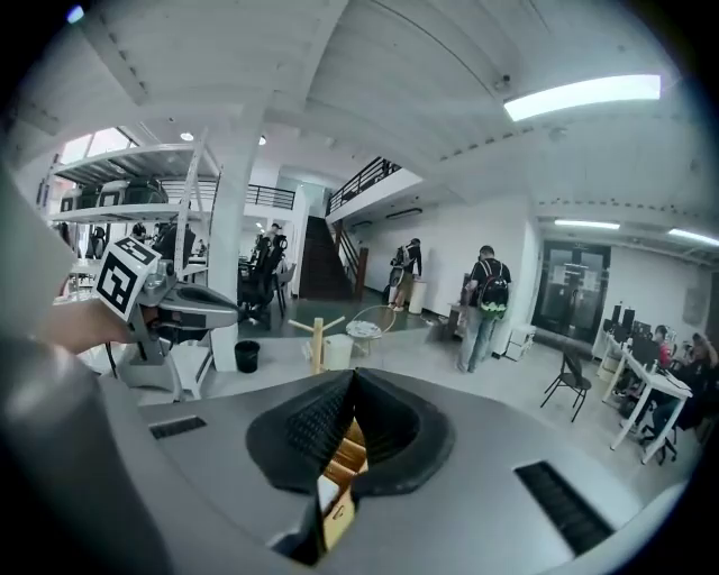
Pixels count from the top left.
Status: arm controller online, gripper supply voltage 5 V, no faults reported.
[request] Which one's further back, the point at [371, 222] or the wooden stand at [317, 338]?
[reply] the point at [371, 222]
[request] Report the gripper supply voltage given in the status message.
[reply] 5 V
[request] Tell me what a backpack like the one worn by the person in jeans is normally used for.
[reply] It is used for carrying belongings on the back.
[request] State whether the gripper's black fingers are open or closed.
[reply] Closed, with the tips touching
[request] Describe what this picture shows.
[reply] A fisheye view past a gripper's black fingers shows a bright indoor workspace with metal shelving, a staircase, people standing and others seated at desks.
